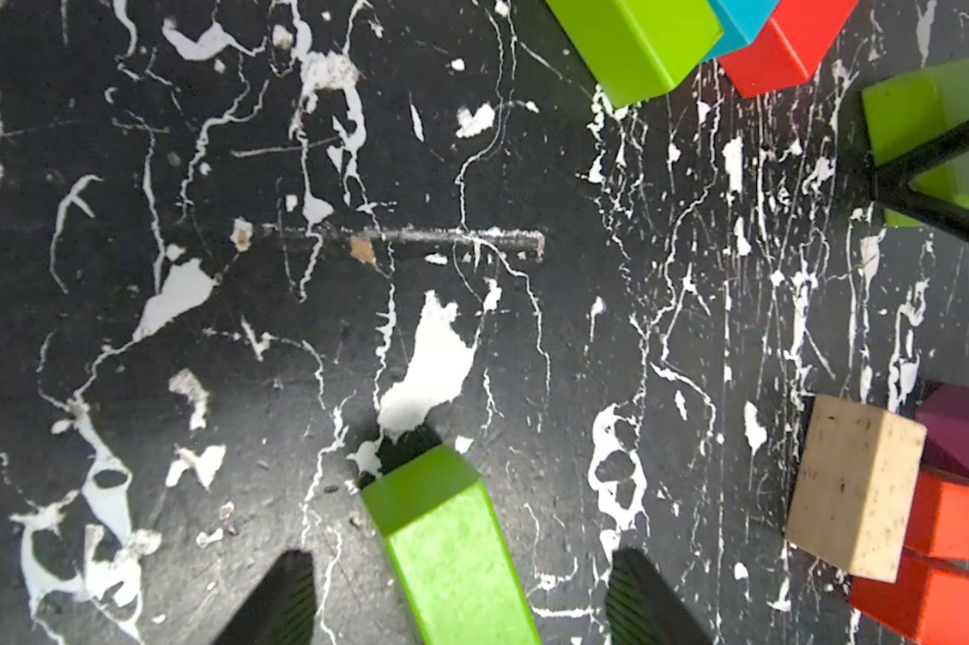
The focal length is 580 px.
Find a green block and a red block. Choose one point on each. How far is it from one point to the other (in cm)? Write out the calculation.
Green block: at (428, 505), depth: about 14.9 cm
Red block: at (784, 58), depth: about 19.8 cm
Offset in the image plane: about 17.2 cm
Depth offset = 19.8 - 14.9 = 4.9 cm
Distance = sqrt(offset in the image plane^2 + depth offset^2) = sqrt(17.2^2 + 4.9^2) = 17.9 cm
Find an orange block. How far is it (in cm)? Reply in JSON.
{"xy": [960, 519], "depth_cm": 23.8}
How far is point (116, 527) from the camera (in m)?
0.14
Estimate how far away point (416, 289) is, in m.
0.17
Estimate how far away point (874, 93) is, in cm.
24.5
